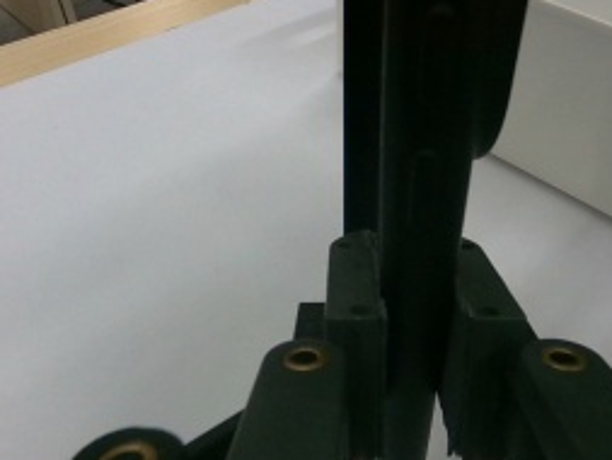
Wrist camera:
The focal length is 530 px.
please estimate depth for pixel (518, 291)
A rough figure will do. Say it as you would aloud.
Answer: two hundred thirty-six millimetres
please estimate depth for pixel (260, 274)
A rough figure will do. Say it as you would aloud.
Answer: two hundred forty-four millimetres
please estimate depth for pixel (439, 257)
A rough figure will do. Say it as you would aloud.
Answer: seventy-seven millimetres
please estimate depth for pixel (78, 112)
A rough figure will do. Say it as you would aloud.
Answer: three hundred thirty millimetres
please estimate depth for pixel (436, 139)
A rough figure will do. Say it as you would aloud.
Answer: sixty-seven millimetres
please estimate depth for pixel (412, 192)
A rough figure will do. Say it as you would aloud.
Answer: seventy-one millimetres
